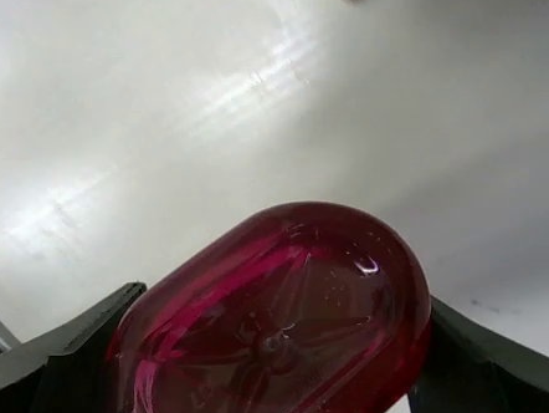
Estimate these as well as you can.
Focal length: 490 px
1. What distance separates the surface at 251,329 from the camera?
115mm
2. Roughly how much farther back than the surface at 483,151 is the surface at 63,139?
50mm
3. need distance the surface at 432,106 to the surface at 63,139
180mm
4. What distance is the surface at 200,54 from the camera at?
212mm
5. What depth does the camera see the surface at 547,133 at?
191mm
